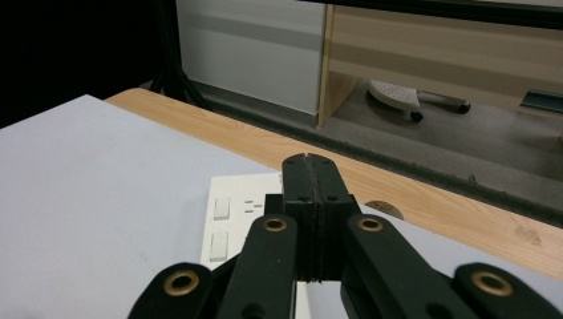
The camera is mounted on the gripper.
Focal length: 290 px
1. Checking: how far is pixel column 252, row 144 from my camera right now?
around 0.447m
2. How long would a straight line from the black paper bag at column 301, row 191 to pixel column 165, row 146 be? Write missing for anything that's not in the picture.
missing
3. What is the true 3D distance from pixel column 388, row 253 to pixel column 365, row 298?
around 0.014m
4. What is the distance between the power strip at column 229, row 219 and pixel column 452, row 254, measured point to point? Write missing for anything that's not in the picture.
around 0.215m
